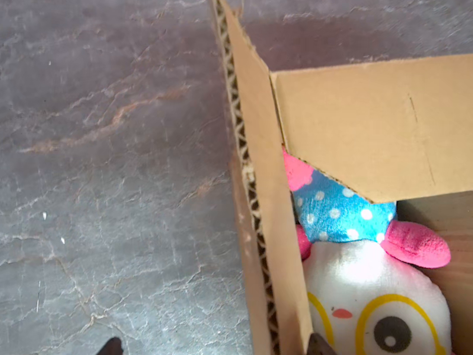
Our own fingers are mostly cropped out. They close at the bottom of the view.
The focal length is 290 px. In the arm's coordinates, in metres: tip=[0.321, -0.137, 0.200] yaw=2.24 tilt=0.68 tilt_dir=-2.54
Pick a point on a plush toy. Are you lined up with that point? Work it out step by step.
Plush toy: pixel (380, 313)
Where the gripper would land if it went straight down: (200, 286)
Offset right in the image ≈ 0.107 m
Offset up in the image ≈ -0.006 m
Image right, in the arm's axes = (cos(yaw), sin(yaw)) = (cos(2.24), sin(2.24)) = (-0.620, 0.784)
Image up, in the arm's axes = (-sin(yaw), cos(yaw)) = (-0.784, -0.620)
Move = offset right × image right + offset up × image up = 0.107 × (-0.620, 0.784) + (-0.006) × (-0.784, -0.620) = (-0.062, 0.088) m
Target = tip + move = (0.321, -0.137) + (-0.062, 0.088) = (0.259, -0.049) m
Distance to move = √((-0.062)² + 0.088²) = 0.108 m
Lined up (within 0.02 m)? 0.108 ≥ 0.02, so no
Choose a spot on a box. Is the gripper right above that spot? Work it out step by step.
Box: pixel (443, 120)
Where the gripper would land if it went straight down: (200, 286)
Offset right in the image ≈ 0.131 m
Offset up in the image ≈ 0.096 m
Image right, in the arm's axes = (cos(yaw), sin(yaw)) = (cos(2.24), sin(2.24)) = (-0.620, 0.784)
Image up, in the arm's axes = (-sin(yaw), cos(yaw)) = (-0.784, -0.620)
Move = offset right × image right + offset up × image up = 0.131 × (-0.620, 0.784) + 0.096 × (-0.784, -0.620) = (-0.156, 0.043) m
Target = tip + move = (0.321, -0.137) + (-0.156, 0.043) = (0.165, -0.094) m
Distance to move = √((-0.156)² + 0.043²) = 0.162 m
Lined up (within 0.02 m)? 0.162 ≥ 0.02, so no
